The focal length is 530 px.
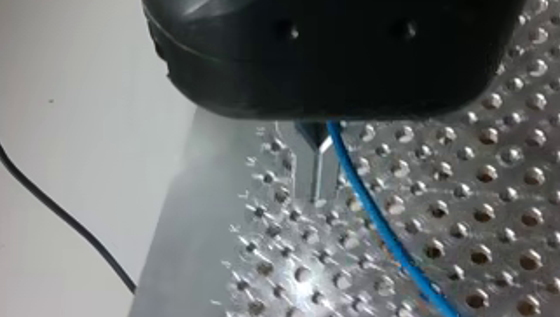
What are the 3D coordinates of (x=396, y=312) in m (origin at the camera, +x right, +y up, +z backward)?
(0.053, -0.071, -0.245)

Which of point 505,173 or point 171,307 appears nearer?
point 505,173

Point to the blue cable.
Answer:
(386, 237)

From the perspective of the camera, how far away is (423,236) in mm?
255

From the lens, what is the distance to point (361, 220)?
10.58 inches

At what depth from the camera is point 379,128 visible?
0.29m

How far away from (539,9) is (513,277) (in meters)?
0.14

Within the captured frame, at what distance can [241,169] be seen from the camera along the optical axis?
11.91 inches

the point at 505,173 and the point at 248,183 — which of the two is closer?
the point at 505,173

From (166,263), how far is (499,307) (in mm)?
169

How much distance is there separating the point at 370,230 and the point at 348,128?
60 mm

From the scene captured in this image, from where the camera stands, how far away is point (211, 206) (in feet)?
0.98

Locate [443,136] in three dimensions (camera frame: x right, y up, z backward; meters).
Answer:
(0.084, 0.011, -0.272)

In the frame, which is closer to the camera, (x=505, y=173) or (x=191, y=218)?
(x=505, y=173)

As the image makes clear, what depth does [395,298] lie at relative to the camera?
0.813ft

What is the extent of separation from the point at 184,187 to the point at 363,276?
117 mm

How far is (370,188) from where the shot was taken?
0.27 m

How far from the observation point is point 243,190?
297 millimetres
